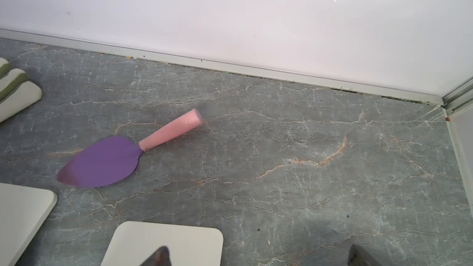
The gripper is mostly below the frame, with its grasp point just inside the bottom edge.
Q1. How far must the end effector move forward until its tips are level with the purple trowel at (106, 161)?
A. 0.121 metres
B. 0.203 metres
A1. B.

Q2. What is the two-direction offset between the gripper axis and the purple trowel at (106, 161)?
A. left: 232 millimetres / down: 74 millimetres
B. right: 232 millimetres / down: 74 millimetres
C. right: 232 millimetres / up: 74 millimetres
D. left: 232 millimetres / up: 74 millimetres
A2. A.

